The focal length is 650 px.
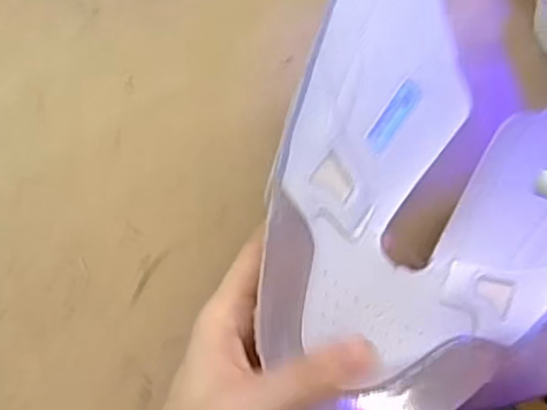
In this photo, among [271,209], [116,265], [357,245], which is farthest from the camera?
[116,265]

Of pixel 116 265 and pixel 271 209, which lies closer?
pixel 271 209

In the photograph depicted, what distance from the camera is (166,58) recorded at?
383 mm

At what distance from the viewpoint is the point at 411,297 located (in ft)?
0.996

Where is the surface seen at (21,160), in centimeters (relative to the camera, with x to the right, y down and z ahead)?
(-14.6, -2.7, 38.6)

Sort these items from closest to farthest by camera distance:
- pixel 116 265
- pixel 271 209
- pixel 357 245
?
pixel 271 209 < pixel 357 245 < pixel 116 265

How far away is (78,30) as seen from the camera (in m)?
0.388

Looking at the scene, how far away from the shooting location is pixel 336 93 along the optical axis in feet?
0.903

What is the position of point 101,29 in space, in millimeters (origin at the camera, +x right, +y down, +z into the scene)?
(-102, -105, 387)

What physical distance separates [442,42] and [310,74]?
7.6 centimetres

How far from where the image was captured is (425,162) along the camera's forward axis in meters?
0.303

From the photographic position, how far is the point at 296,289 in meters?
0.275

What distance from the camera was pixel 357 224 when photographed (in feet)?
0.940

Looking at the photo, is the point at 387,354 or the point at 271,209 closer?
the point at 271,209

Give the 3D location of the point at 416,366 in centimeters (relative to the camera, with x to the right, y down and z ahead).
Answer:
(6.6, 7.3, 30.8)

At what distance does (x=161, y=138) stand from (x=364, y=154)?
0.145 metres

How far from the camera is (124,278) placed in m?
0.382

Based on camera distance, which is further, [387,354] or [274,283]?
[387,354]

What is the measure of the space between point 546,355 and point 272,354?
16.8cm

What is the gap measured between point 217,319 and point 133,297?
0.117 meters

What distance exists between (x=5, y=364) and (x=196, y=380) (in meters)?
0.160

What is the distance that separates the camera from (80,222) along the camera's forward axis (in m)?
0.383

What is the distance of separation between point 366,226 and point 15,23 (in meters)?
0.250
